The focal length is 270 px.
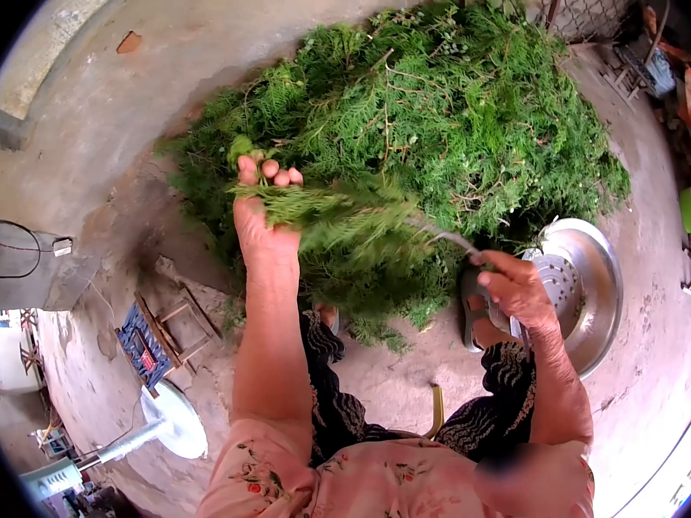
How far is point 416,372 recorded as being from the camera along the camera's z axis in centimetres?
69.0

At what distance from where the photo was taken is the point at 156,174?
69.2 cm

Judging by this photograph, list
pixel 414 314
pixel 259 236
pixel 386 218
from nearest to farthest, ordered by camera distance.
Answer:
1. pixel 259 236
2. pixel 386 218
3. pixel 414 314

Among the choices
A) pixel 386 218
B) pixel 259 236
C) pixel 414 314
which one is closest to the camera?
pixel 259 236

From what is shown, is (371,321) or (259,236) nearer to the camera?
(259,236)

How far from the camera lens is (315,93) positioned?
1.699 feet

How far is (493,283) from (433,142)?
289 millimetres

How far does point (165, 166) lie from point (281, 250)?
72.8cm

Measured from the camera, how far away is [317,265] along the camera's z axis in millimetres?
518

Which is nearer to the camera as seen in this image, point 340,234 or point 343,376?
point 340,234

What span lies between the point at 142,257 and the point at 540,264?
56.08 inches

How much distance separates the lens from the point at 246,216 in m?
0.247

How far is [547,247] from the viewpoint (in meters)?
0.642

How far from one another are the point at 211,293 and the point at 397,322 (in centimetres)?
60.8

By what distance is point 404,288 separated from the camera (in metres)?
0.601

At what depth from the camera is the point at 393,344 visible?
70.8 cm

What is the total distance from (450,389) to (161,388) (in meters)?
1.032

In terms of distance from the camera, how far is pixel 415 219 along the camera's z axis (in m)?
0.304

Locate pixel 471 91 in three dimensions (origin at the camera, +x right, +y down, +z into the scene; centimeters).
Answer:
(23.8, -32.3, 39.2)

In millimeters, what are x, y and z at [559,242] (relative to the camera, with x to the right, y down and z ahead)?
(641, -49, 606)

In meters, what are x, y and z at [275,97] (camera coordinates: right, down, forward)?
(-0.156, -0.351, 0.487)

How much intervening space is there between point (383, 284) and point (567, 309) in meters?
0.644
